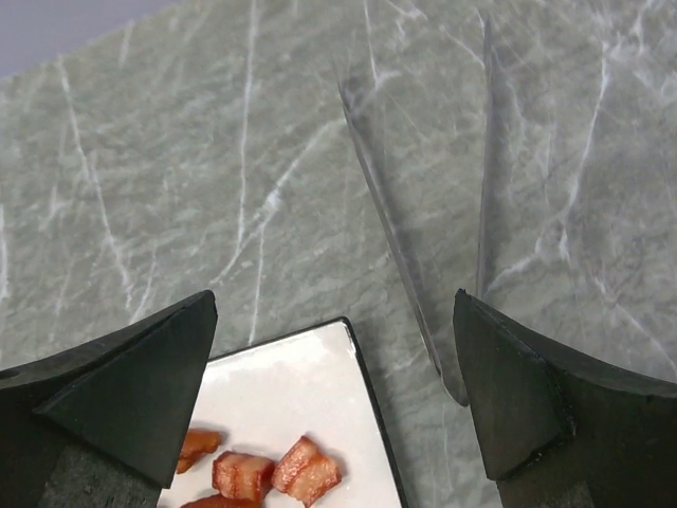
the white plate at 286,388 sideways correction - left: 3 centimeters
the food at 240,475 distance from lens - 25 centimeters
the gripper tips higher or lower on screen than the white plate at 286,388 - higher
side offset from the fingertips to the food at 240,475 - left: 6 centimeters
